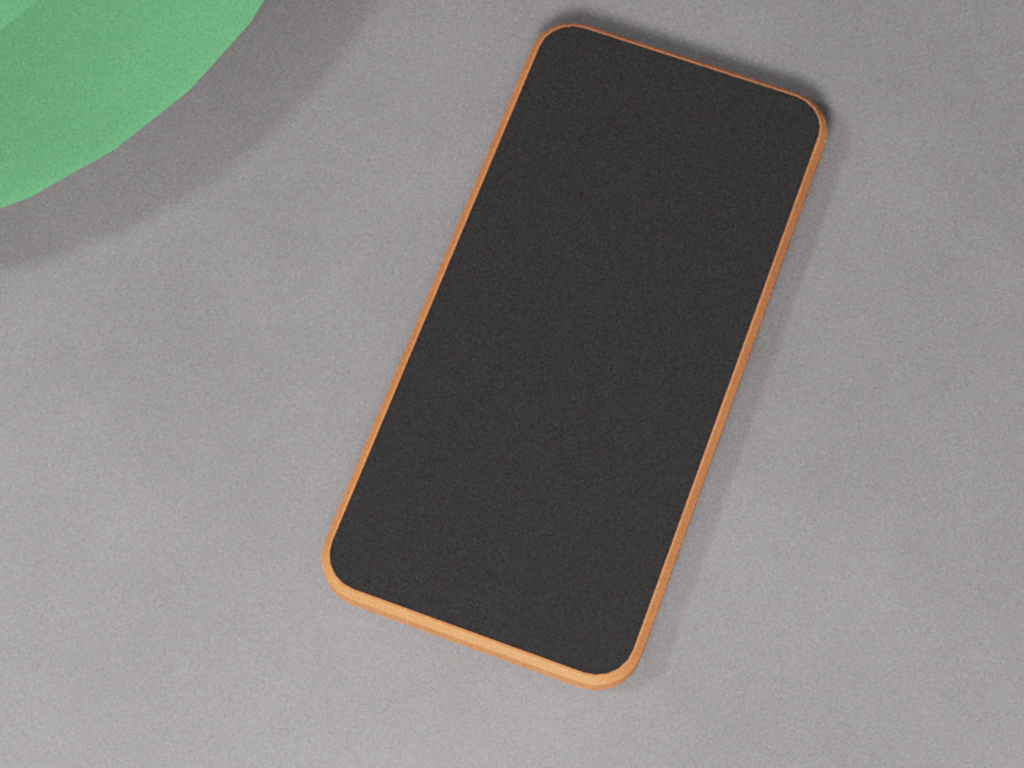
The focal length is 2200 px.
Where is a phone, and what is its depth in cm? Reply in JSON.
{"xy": [577, 357], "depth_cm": 51.1}
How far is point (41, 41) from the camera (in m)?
0.54
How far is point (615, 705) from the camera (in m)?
0.49
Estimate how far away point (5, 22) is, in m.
0.55
